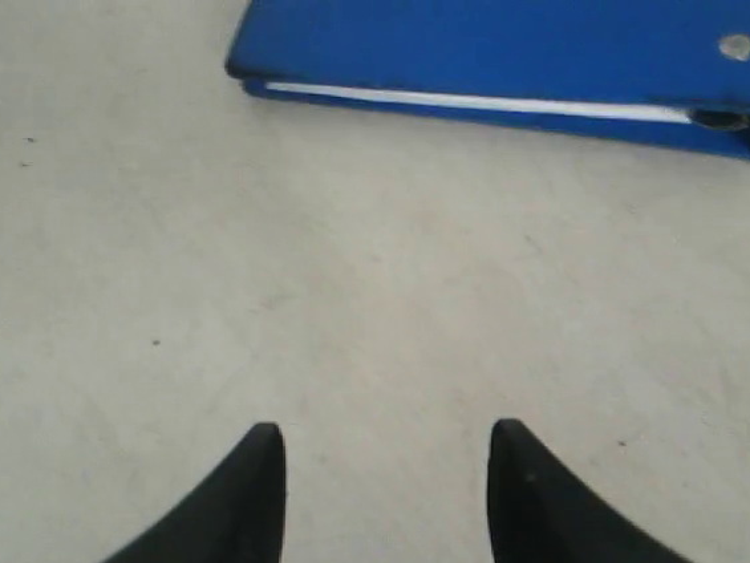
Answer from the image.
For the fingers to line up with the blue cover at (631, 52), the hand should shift 5.9 cm to the right.
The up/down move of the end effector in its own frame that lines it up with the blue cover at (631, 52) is 7.2 cm up.
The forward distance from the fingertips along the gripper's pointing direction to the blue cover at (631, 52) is 7.4 cm.
